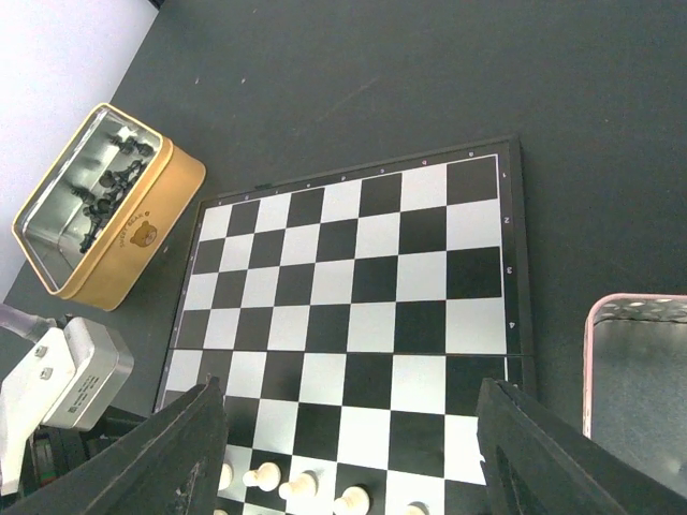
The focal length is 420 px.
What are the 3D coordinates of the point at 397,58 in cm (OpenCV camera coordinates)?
(5.1, -17.5, 36.4)

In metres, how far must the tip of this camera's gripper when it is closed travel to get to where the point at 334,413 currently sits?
0.17

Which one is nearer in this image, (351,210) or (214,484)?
(214,484)

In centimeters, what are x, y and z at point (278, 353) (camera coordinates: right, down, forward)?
(-4.2, 6.6, 29.1)

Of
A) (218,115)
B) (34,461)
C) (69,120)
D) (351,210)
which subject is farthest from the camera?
(69,120)

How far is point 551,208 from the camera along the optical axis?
0.26 m

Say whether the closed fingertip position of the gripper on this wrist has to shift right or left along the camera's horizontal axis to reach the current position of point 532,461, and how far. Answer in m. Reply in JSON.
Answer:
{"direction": "right", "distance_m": 0.029}

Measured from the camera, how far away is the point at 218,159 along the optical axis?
0.43 metres

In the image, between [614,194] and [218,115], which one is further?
[218,115]

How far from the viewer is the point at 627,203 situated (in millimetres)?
236

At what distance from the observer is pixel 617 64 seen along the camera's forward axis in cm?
26.8

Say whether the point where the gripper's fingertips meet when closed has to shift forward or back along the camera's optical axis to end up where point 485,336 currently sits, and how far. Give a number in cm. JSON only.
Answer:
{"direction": "forward", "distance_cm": 13.6}

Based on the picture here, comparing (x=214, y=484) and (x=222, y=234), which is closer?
(x=214, y=484)

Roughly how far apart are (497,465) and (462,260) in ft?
0.59

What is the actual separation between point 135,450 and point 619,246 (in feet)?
0.83

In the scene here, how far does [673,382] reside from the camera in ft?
0.64

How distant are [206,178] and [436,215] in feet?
0.85

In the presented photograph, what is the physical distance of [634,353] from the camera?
20.7 cm

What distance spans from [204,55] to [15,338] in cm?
41.8

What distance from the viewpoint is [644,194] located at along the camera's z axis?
233mm

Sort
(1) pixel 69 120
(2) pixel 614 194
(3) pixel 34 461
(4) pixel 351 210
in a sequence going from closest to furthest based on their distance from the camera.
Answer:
(3) pixel 34 461 → (2) pixel 614 194 → (4) pixel 351 210 → (1) pixel 69 120

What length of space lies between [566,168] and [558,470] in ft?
0.80

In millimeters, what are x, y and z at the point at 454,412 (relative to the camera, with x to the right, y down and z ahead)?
(62, 82, 224)

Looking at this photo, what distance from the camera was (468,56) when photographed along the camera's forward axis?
32.8cm

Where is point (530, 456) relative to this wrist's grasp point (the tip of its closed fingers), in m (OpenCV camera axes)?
(0.029, -0.001, -0.027)

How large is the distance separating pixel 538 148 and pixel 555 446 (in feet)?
0.83

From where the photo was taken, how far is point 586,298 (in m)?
0.23
